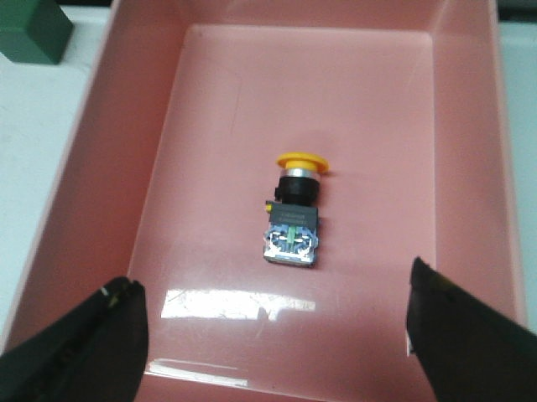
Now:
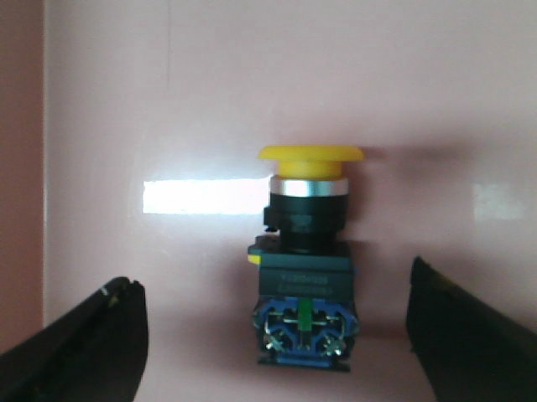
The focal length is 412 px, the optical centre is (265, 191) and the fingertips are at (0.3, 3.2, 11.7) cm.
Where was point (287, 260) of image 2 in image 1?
[285, 206]
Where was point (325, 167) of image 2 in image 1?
[310, 165]
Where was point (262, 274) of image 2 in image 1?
[271, 213]
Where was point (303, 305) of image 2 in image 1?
[291, 229]
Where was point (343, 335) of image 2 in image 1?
[310, 246]
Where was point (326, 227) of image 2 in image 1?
[307, 193]
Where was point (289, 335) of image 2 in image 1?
[282, 245]
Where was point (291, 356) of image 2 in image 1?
[282, 255]
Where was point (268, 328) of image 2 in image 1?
[271, 240]
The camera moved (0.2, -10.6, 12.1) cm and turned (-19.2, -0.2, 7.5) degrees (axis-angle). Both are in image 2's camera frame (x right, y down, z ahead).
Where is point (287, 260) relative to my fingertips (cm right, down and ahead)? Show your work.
In image 1: (285, 206)
Lens distortion: small
With the camera's turn undone = (285, 206) rotated by (19.2, 0.2, -7.5) degrees = (280, 61)
Disparity in y = 61 − 260 = -199 px
Pixels from centre = 61 − 191 = -130 px
Depth = (focal length × move down − pixels from centre × move ahead) ÷ disparity = (412 × (-10.6) − (-130) × 12.1) ÷ (-199) = (-4367.2 − (-1573)) ÷ (-199) = -2794.2 ÷ (-199) = 14.0 cm
Right of the camera = (x − centre x) × depth ÷ focal length = (287 − 265) × 14.0 ÷ 412 = 0.7 cm
Down from the camera = (y − centre y) × depth ÷ focal length = (260 − 191) × 14.0 ÷ 412 = 2.3 cm
From the fingertips = (right, down, depth) − fingertips = (0.7, 2.3, 14.0) − (0.3, 3.2, 11.7) = (0.4, -0.9, 2.3) cm
Is that point where the fingertips would close? no
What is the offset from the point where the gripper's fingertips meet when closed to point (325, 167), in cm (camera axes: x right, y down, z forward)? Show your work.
In image 1: (310, 165)
Lens distortion: small
With the camera's turn undone = (310, 165) rotated by (19.2, 0.2, -7.5) degrees = (302, 12)
Disparity in y = 12 − 167 = -155 px
Pixels from centre = 12 − 191 = -179 px
Depth = (focal length × move down − pixels from centre × move ahead) ÷ disparity = (412 × (-10.6) − (-179) × 12.1) ÷ (-155) = (-4367.2 − (-2165.9)) ÷ (-155) = -2201.3 ÷ (-155) = 14.2 cm
Right of the camera = (x − centre x) × depth ÷ focal length = (325 − 265) × 14.2 ÷ 412 = 2.1 cm
Down from the camera = (y − centre y) × depth ÷ focal length = (167 − 191) × 14.2 ÷ 412 = -0.8 cm
From the fingertips = (right, down, depth) − fingertips = (2.1, -0.8, 14.2) − (0.3, 3.2, 11.7) = (1.8, -4.0, 2.5) cm
Is that point where the fingertips would close? no
